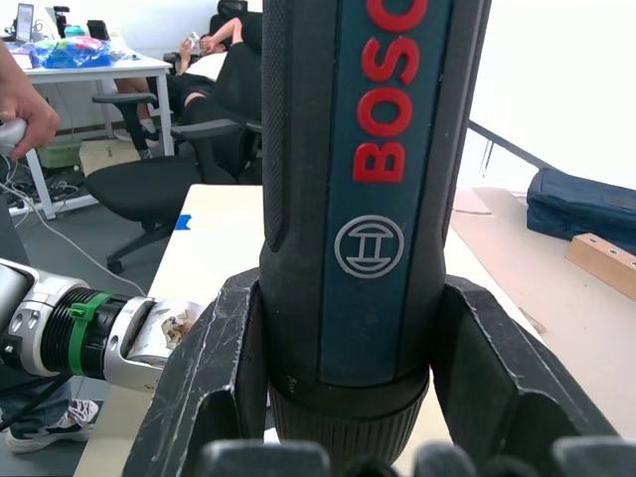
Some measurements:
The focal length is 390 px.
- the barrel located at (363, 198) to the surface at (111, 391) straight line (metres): 0.32
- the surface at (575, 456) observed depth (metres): 0.05
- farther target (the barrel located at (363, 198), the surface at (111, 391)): surface at (111, 391)
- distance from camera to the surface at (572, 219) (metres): 0.56
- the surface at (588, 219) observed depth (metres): 0.55
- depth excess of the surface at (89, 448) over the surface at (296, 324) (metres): 0.19
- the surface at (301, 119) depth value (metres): 0.06
